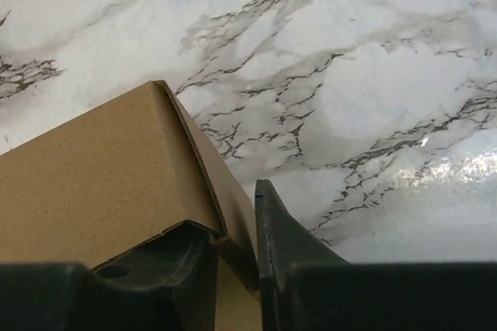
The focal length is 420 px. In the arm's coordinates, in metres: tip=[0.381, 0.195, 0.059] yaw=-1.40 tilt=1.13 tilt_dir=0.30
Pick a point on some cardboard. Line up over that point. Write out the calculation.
Cardboard: pixel (129, 170)
Spot straight below the gripper: (239, 191)
Gap right in the image ≈ -0.015 m
Gap up in the image ≈ 0.001 m
Image right, in the arm's axes = (cos(yaw), sin(yaw)) = (cos(-1.40), sin(-1.40)) = (0.170, -0.985)
Image up, in the arm's axes = (-sin(yaw), cos(yaw)) = (0.985, 0.170)
Move = gap right * image right + gap up * image up = -0.015 * (0.170, -0.985) + 0.001 * (0.985, 0.170) = (-0.002, 0.015) m
New position = tip + move = (0.381, 0.195) + (-0.002, 0.015) = (0.379, 0.210) m
Distance to move = sqrt((-0.002)^2 + 0.015^2) = 0.015 m
Lined up before the move (within 0.02 m)? 0.015 < 0.02, so yes
